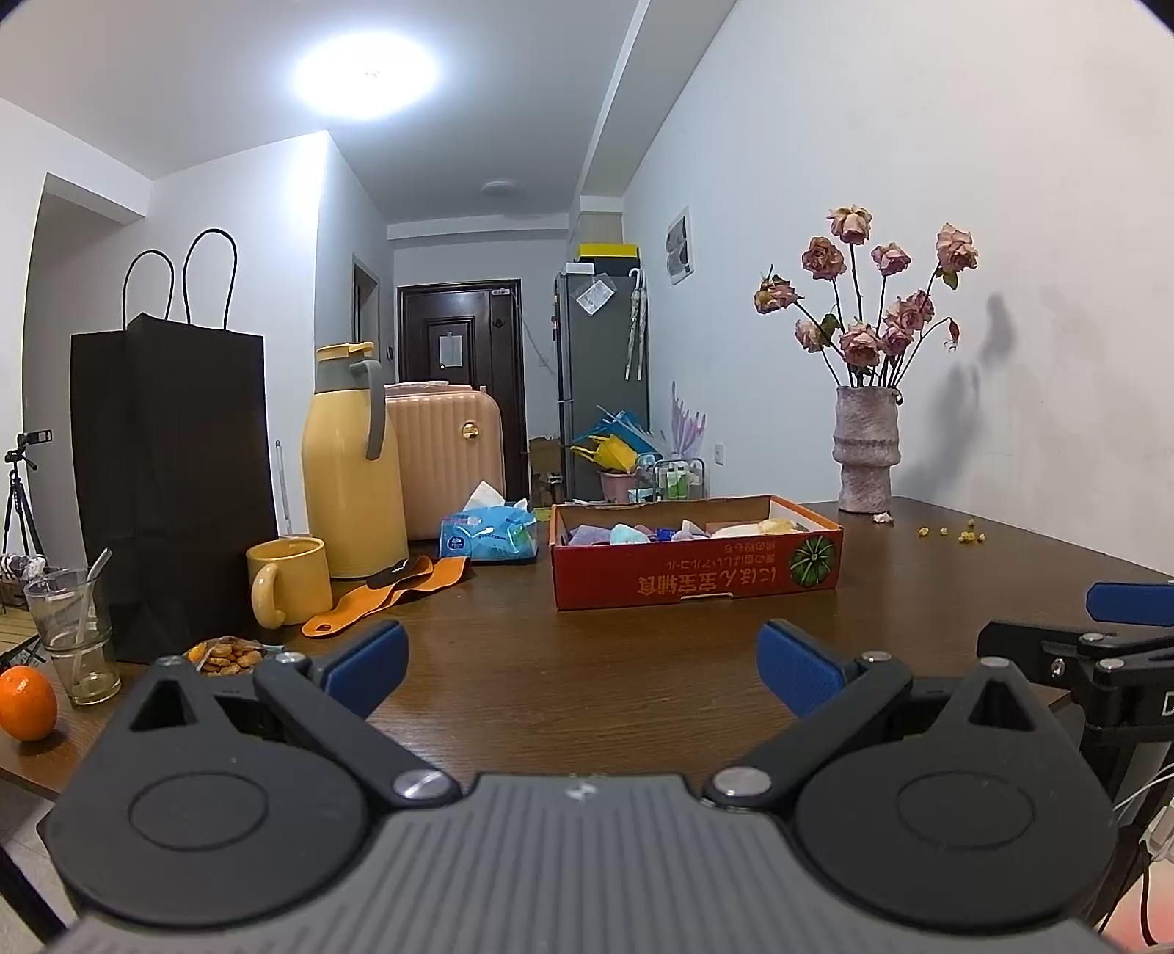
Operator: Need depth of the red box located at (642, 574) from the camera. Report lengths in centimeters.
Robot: 55.9 centimeters
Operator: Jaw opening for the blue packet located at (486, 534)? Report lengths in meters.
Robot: 0.075 meters
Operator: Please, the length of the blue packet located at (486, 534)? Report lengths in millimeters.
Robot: 129 millimeters
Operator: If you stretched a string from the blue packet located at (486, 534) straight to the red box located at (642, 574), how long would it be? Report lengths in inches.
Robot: 10.2 inches
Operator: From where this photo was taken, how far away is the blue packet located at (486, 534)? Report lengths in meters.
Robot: 0.732 meters
